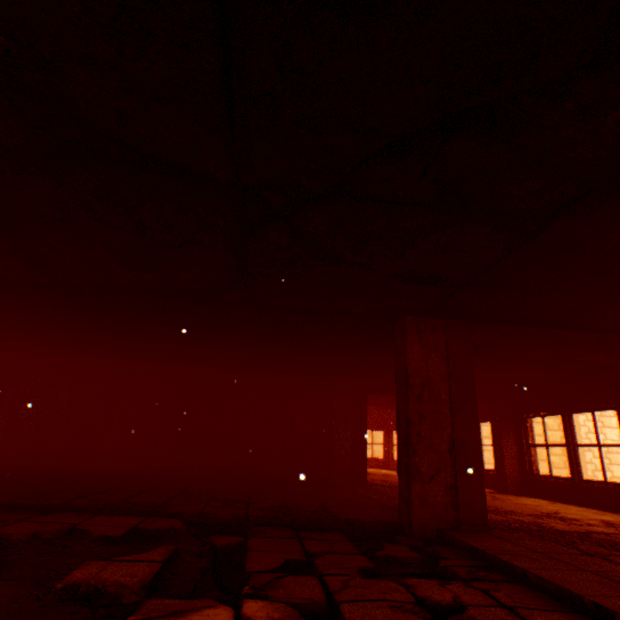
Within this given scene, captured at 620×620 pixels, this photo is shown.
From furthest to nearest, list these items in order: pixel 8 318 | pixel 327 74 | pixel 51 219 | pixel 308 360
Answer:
1. pixel 308 360
2. pixel 8 318
3. pixel 51 219
4. pixel 327 74

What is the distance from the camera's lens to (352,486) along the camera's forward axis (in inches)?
338

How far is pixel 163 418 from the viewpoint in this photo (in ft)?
28.9

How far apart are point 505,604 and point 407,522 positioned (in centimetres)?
208

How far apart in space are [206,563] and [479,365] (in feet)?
21.7

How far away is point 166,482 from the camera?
6764 mm

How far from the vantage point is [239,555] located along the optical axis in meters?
3.21

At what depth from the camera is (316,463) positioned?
29.4 ft

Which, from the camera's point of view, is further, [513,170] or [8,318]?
[8,318]

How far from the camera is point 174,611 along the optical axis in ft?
5.85

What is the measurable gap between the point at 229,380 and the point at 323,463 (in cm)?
319

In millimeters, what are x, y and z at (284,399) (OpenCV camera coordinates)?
(-692, 2357, 9417)

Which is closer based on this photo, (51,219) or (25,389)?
(51,219)

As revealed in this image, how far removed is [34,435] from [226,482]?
4.91m

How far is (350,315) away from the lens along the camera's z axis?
17.3ft

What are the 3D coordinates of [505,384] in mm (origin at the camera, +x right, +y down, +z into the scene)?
(4985, 1936, 9517)

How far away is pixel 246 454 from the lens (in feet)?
28.9

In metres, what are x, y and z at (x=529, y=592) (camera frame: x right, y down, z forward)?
(1.58, 2.04, 2.61)

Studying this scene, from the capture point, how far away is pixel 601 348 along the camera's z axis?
17.9 feet

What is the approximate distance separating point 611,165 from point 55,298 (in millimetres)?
6267

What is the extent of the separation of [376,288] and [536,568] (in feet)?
9.54

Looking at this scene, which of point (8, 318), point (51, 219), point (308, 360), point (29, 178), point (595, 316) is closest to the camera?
point (29, 178)

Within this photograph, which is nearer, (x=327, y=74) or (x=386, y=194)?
(x=327, y=74)
